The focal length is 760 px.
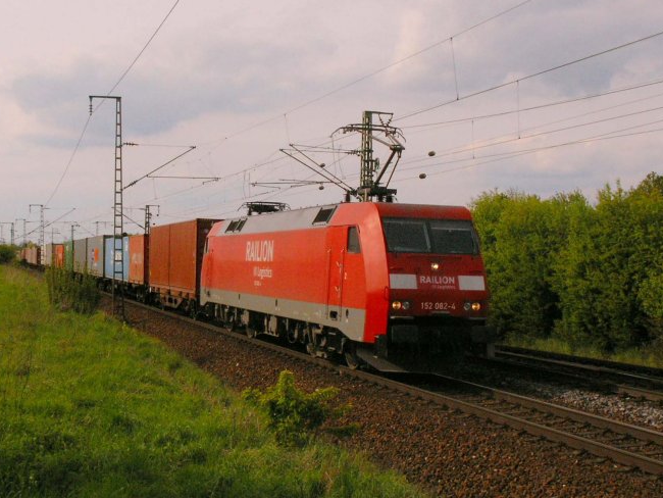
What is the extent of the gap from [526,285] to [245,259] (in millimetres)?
7493

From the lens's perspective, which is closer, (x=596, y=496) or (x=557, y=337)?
(x=596, y=496)

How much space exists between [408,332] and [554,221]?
919cm

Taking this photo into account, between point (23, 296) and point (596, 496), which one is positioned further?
point (23, 296)

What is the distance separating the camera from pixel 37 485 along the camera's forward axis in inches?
239

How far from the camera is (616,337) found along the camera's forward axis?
1795 centimetres

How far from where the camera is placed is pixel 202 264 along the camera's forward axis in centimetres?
2363

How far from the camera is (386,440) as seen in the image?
923cm

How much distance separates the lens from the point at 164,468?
6.82 m

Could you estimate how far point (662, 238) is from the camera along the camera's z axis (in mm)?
16873

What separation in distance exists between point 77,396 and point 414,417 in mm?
4456

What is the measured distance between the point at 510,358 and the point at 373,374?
455 centimetres

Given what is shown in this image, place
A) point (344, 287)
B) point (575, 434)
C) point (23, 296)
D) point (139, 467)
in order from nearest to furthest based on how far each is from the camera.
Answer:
point (139, 467) < point (575, 434) < point (344, 287) < point (23, 296)

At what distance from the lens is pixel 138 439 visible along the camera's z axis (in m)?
7.82

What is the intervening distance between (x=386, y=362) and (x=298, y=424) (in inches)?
185

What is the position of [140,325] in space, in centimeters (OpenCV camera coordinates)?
(-617, 246, 2453)

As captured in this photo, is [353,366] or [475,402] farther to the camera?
[353,366]

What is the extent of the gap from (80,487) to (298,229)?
10.2 m

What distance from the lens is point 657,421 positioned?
10215mm

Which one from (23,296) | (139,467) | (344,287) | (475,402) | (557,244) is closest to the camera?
(139,467)

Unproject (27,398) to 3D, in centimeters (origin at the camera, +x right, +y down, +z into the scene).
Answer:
(-379, 186, 943)

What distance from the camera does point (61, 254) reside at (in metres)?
46.6

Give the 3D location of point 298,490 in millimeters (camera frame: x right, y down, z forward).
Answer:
(-283, 2060, 6459)
